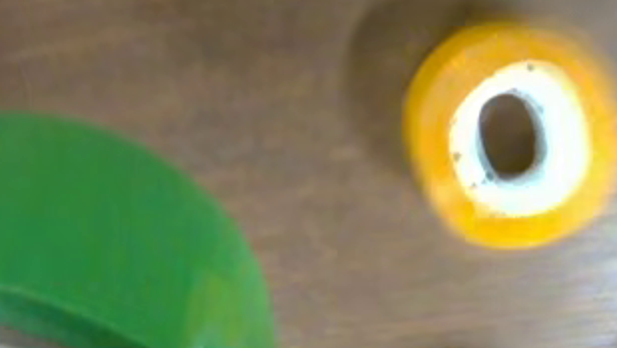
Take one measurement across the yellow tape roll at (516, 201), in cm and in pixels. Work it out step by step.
True span ≈ 5.8 cm
Opposite edges: (514, 25), (514, 247)
Span in the image = 247 - 25 = 222 px
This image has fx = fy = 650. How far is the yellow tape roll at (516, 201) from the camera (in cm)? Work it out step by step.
Distance = focal length · true span / span in the image = 650 · 5.8 / 222 = 17.0 cm
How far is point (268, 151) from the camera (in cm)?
18.7
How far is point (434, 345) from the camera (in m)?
0.208
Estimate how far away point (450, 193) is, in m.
0.170
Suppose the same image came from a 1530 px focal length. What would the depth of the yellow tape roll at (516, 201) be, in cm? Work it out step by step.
Distance = focal length · true span / span in the image = 1530 · 5.8 / 222 = 40.0 cm
